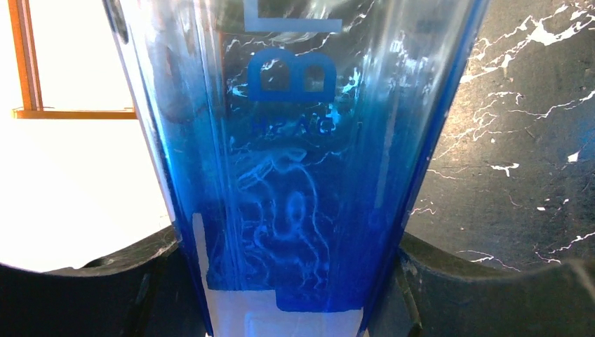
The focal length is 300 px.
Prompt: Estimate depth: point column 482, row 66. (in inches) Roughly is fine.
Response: It's roughly 8in from the lens.

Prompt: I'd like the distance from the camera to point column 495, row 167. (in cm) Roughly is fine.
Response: The depth is 20cm.

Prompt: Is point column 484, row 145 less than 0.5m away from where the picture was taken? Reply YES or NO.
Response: YES

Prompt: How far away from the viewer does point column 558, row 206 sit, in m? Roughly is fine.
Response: Depth: 0.18m.

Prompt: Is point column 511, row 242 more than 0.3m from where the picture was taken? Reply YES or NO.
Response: NO

